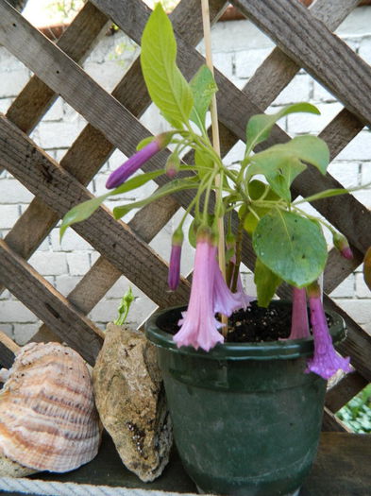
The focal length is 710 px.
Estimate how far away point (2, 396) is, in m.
0.818
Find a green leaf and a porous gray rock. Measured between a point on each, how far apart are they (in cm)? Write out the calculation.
Green leaf: pixel (164, 69), depth ≈ 65.6 cm
Porous gray rock: pixel (132, 401), depth ≈ 79.1 cm
Offset in the image plane ≈ 33.8 cm
Depth offset = 79.1 − 65.6 = 13.5 cm
Straight-line distance = √(offset in the image plane² + depth offset²) = √(33.8² + 13.5²) = 36.4 cm
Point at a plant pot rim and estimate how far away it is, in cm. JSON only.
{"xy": [244, 348], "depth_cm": 67.0}
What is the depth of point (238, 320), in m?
0.773
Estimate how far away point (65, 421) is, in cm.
80.1
